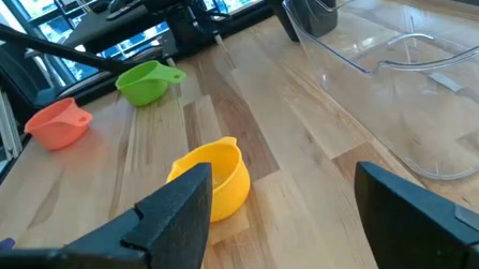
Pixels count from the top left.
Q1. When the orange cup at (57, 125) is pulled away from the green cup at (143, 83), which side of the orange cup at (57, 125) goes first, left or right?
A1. left

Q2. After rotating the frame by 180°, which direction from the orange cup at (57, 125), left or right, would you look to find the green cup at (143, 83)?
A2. left

